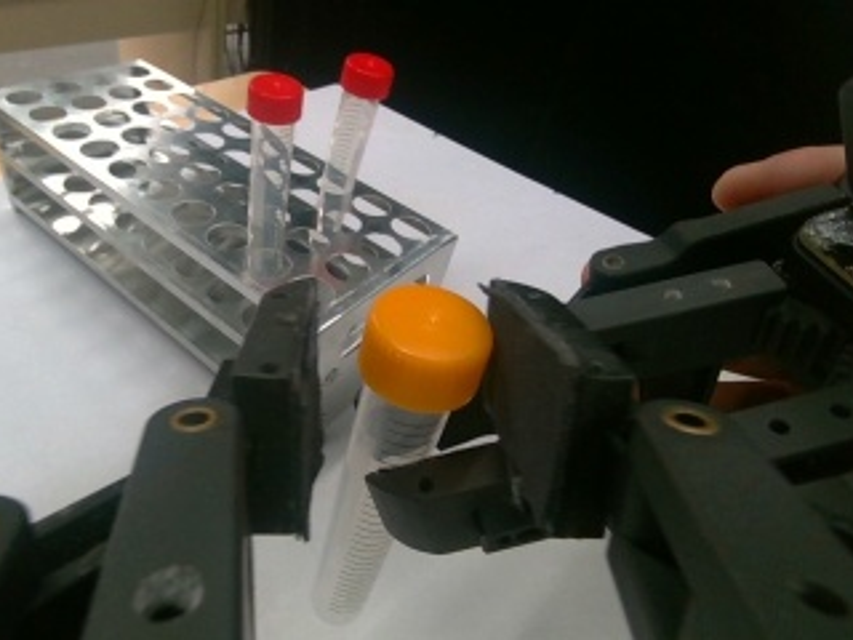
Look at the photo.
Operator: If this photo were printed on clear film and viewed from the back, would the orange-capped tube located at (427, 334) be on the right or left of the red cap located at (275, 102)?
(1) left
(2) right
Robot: (1) left
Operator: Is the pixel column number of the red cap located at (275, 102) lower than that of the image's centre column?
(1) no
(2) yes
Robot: (2) yes
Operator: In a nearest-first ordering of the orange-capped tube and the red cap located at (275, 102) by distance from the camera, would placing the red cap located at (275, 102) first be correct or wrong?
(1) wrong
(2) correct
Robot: (1) wrong
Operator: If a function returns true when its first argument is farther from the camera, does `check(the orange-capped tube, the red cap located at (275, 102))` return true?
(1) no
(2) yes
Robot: (1) no
